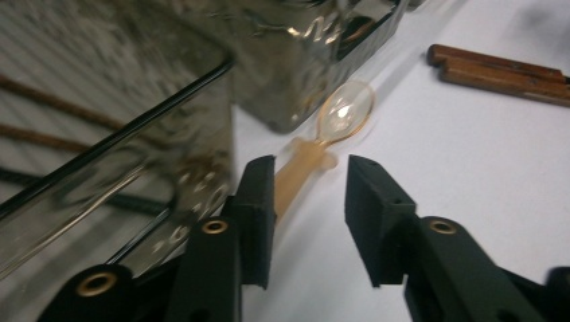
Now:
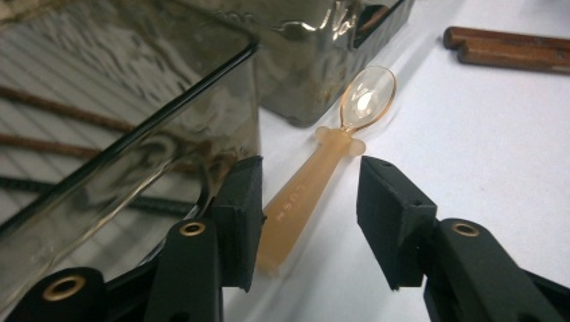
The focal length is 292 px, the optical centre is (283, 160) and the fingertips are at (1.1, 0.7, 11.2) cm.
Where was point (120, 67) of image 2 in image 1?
[103, 59]
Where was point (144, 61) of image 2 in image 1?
[127, 56]
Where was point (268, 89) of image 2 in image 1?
[249, 92]
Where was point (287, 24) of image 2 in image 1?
[269, 30]
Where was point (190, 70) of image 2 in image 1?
[171, 71]
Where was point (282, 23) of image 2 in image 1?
[265, 28]
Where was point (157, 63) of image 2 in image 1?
[140, 60]
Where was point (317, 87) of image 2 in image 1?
[298, 96]
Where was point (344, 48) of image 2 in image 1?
[327, 60]
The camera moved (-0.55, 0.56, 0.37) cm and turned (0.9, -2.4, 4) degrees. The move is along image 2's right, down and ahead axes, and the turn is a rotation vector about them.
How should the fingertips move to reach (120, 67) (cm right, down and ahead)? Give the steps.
Match in image 1: (103, 59)
Lens distortion: small
With the camera's turn undone = (103, 59) rotated by (-0.9, 2.4, -4) degrees = (114, 79)
Shift in y = 79 - 67 = 12 px
Pixels from centre = 79 - 160 = -81 px
Depth = (focal length * move down - pixels from centre * move ahead) / shift = (292 * 0.56 - (-81) * 0.37) / 12 = (163.52 - (-29.97)) / 12 = 193.49 / 12 = 16.1 cm
Right of the camera ~ -9.1 cm
Down from the camera ~ -5.2 cm
Offset = (right, down, depth) - fingertips = (-9.1, -5.2, 16.1) - (1.1, 0.7, 11.2) = (-10.2, -5.9, 4.9) cm
Would the fingertips close on that exact spot? no
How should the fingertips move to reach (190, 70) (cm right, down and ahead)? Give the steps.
Match in image 1: (171, 71)
Lens distortion: small
With the camera's turn undone = (171, 71) rotated by (-0.9, 2.4, -4) degrees = (180, 85)
Shift in y = 85 - 70 = 15 px
Pixels from centre = 85 - 160 = -75 px
Depth = (focal length * move down - pixels from centre * move ahead) / shift = (292 * 0.56 - (-75) * 0.37) / 15 = (163.52 - (-27.75)) / 15 = 191.27 / 15 = 12.8 cm
Right of the camera = (x - centre x) * depth / focal length = (190 - 283) * 12.8 / 292 = -4.1 cm
Down from the camera = (y - centre y) * depth / focal length = (70 - 160) * 12.8 / 292 = -3.9 cm
Offset = (right, down, depth) - fingertips = (-4.1, -3.9, 12.8) - (1.1, 0.7, 11.2) = (-5.2, -4.6, 1.6) cm
Would the fingertips close on that exact spot? no
